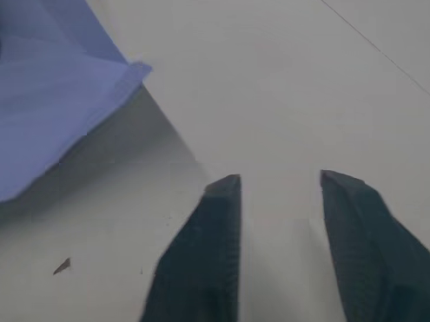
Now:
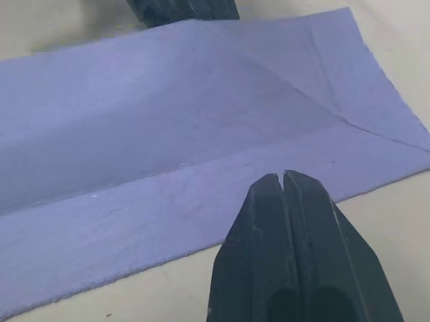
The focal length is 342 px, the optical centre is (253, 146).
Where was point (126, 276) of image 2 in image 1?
out of view
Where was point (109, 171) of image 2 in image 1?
out of view
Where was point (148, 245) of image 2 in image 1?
out of view
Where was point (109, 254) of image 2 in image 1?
out of view
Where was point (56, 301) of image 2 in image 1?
out of view
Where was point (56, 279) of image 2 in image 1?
out of view
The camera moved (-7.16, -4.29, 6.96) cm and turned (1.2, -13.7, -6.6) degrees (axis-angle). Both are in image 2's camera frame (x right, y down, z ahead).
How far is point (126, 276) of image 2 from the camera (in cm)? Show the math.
Same point in image 1: out of view, so can't triangulate
Depth ≈ 9.0 cm
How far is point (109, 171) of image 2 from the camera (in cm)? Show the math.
Same point in image 1: out of view, so can't triangulate
Depth ≈ 10.8 cm
